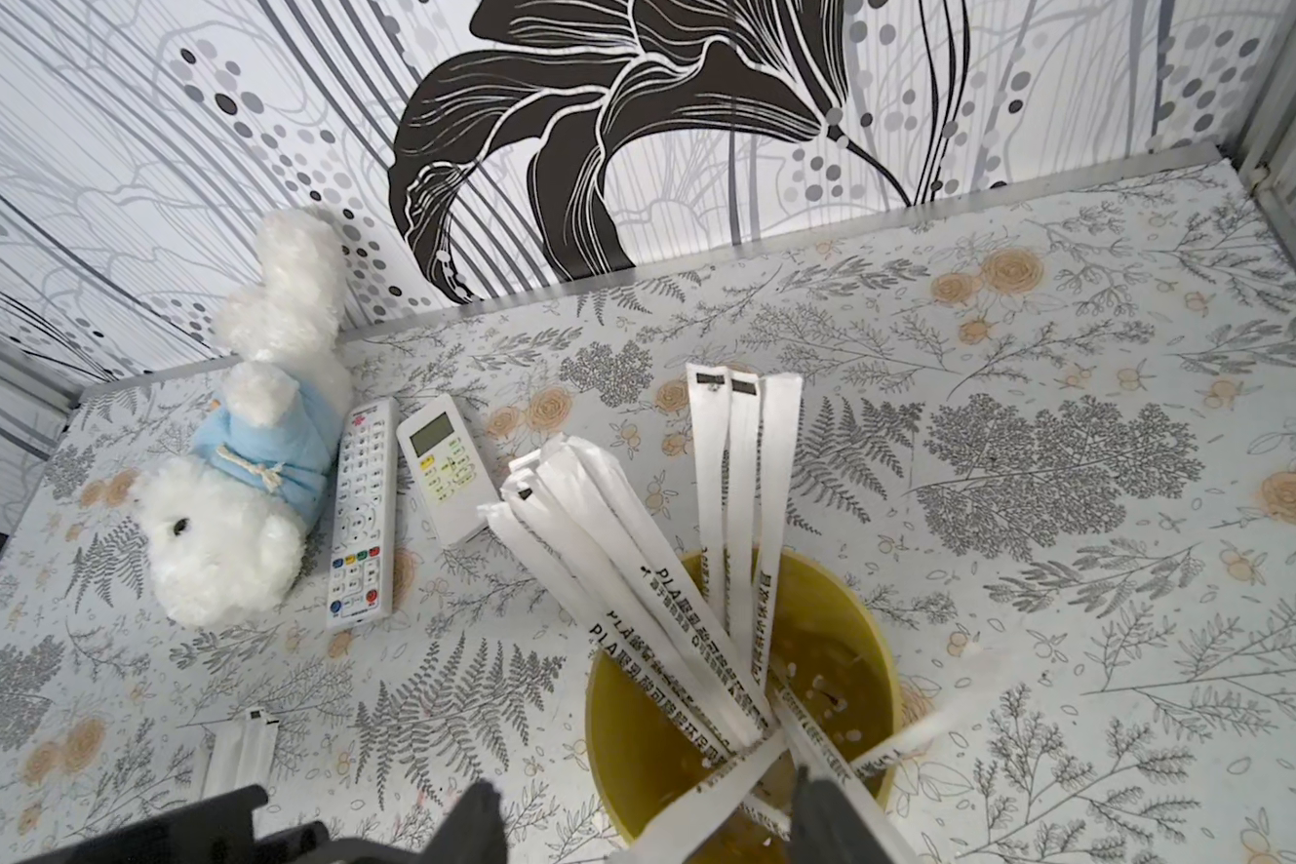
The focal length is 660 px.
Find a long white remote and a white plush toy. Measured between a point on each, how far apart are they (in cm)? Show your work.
Long white remote: pixel (362, 513), depth ≈ 51.3 cm
White plush toy: pixel (232, 501), depth ≈ 46.6 cm
Difference in the image plane ≈ 7.3 cm
Depth difference = 51.3 − 46.6 = 4.7 cm
Distance = √(difference in the image plane² + depth difference²) = √(7.3² + 4.7²) = 8.7 cm
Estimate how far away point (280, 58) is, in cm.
46.6
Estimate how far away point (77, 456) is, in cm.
69.8
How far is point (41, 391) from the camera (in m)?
0.766
